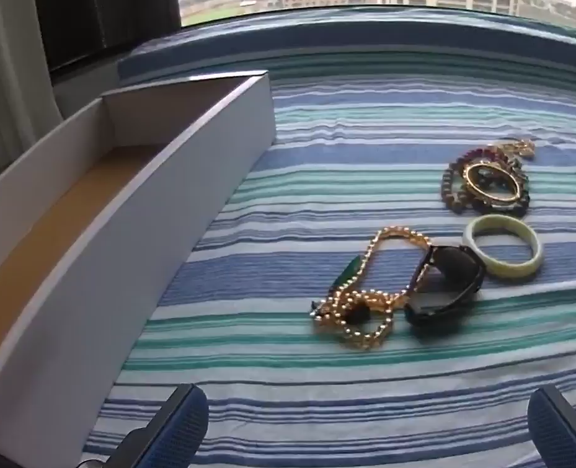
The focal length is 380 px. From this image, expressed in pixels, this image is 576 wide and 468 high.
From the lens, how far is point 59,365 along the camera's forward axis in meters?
0.202

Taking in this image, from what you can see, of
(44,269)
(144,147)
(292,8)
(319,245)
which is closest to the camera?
(319,245)

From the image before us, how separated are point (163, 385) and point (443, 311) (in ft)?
0.656

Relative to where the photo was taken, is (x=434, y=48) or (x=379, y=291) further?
(x=434, y=48)

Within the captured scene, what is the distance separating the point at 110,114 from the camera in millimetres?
549

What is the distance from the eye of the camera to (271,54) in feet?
2.171

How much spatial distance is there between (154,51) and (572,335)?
80.0 cm

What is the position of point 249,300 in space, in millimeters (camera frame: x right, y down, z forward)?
(-30, 50, 287)

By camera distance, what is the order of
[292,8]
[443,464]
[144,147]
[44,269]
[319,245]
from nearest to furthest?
1. [443,464]
2. [319,245]
3. [44,269]
4. [144,147]
5. [292,8]

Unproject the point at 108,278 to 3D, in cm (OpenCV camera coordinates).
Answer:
(-12.7, 2.7, 24.7)

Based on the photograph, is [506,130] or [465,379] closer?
[465,379]

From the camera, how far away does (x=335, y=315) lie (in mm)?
253

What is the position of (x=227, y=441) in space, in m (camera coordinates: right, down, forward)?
(-0.042, 0.123, 0.206)

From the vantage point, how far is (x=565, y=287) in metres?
0.244

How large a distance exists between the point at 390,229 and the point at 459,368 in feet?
0.456

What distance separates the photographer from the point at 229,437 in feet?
0.682

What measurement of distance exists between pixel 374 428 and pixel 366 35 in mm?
640

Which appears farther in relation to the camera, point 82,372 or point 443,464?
point 82,372

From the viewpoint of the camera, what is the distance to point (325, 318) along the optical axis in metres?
0.258

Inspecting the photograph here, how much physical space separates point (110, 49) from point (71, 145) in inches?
17.86

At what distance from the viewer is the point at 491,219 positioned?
30.4cm

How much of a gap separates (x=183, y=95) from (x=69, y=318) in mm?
360

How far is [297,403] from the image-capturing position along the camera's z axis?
22.0cm
